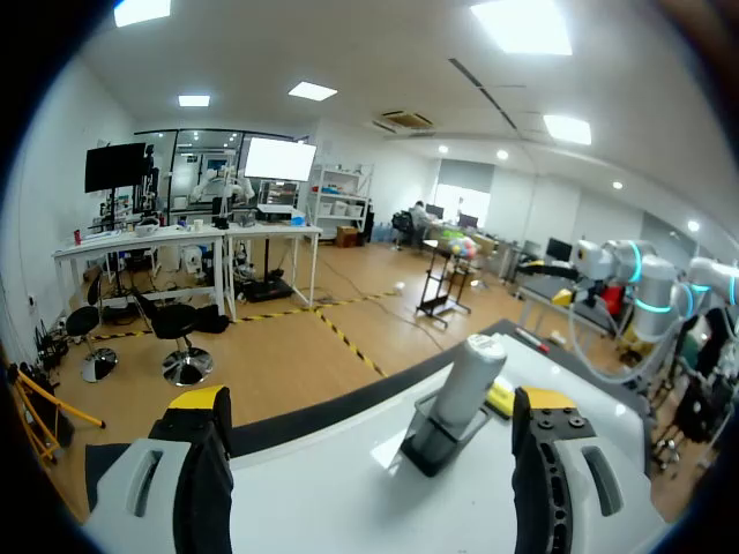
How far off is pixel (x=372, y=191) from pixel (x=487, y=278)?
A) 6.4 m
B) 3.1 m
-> B
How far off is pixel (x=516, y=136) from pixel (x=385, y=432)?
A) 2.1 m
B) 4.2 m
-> B
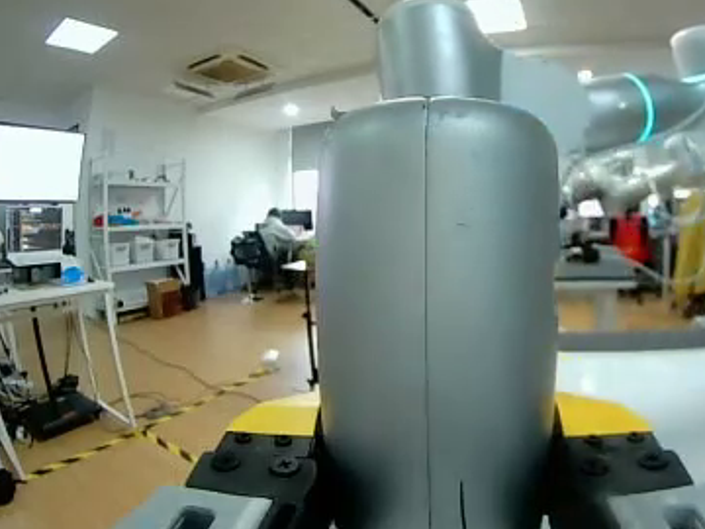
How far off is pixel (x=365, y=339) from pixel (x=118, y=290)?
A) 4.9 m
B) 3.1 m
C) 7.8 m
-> A
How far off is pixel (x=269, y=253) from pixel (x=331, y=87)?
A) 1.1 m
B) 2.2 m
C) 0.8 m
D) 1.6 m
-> B
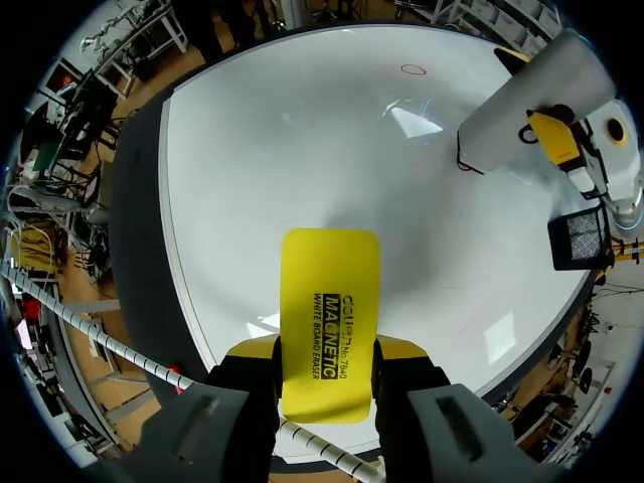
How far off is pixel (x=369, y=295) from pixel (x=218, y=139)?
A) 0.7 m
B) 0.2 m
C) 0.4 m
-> B
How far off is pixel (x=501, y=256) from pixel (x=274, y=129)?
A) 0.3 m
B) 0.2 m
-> A
